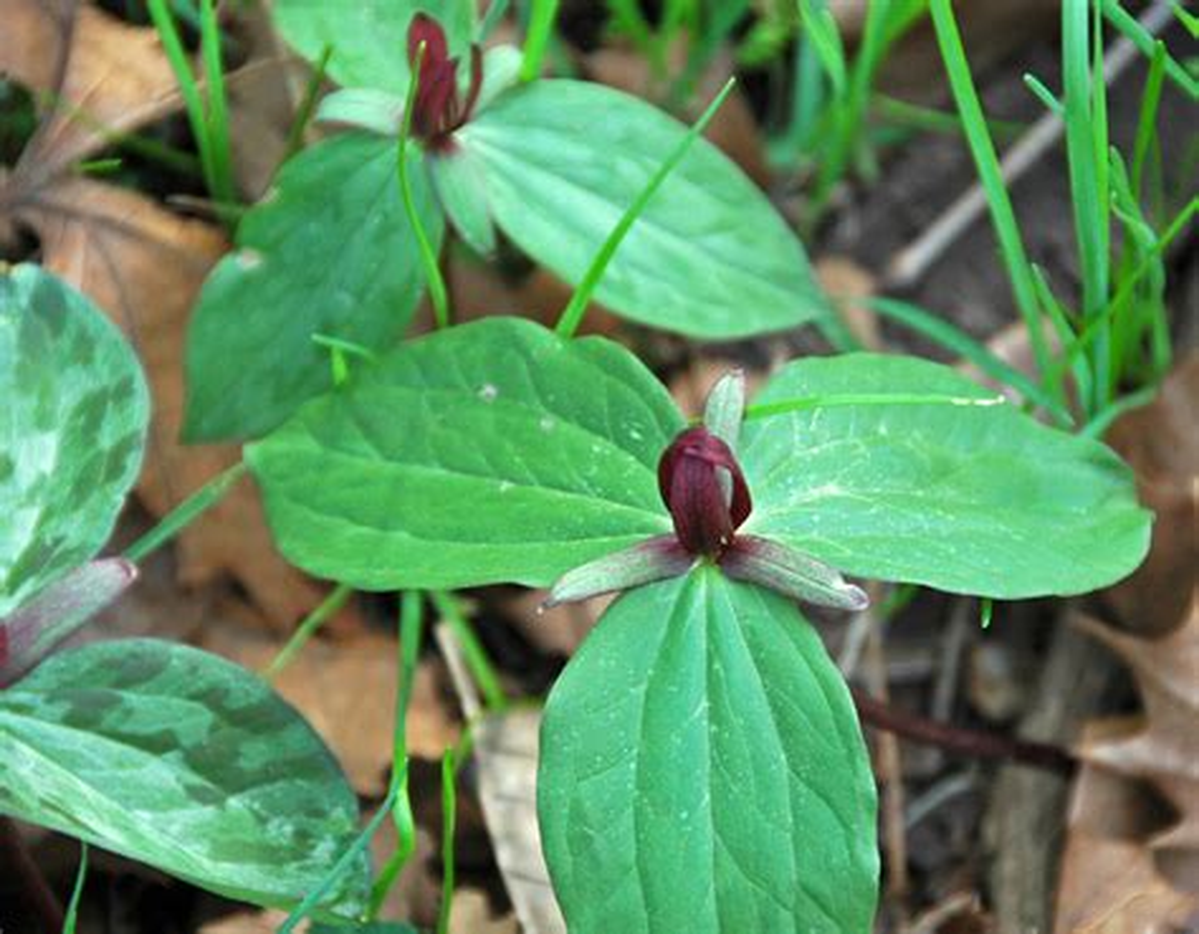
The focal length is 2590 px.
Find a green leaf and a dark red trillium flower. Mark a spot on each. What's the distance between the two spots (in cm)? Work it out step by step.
Green leaf: pixel (471, 461), depth ≈ 52.6 cm
Dark red trillium flower: pixel (709, 525), depth ≈ 49.4 cm
Difference in the image plane ≈ 4.9 cm
Depth difference = 52.6 − 49.4 = 3.2 cm
Distance = √(difference in the image plane² + depth difference²) = √(4.9² + 3.2²) = 5.9 cm
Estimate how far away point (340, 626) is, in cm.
62.1
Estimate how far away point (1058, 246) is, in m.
0.688
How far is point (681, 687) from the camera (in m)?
0.493
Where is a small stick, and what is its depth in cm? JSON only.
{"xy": [962, 737], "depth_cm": 60.3}
